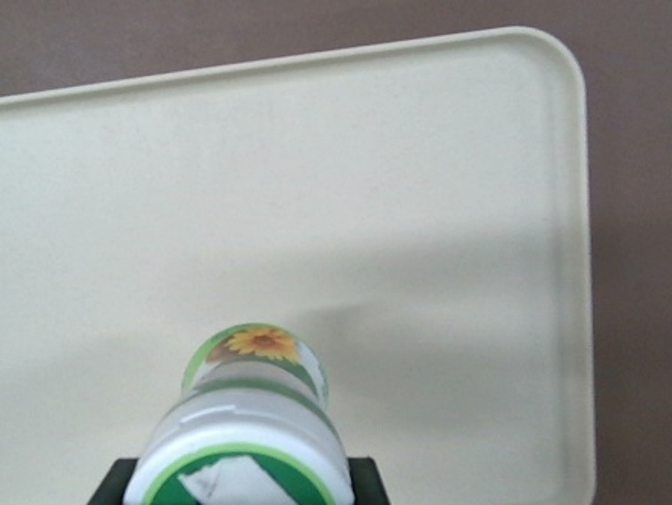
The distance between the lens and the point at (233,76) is 287 mm.
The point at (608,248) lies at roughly 313 mm from the camera.
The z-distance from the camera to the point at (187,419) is 129 mm.
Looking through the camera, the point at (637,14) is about 297 mm away.
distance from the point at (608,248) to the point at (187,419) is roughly 256 mm
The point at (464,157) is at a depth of 300 mm.
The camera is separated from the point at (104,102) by 284 mm.
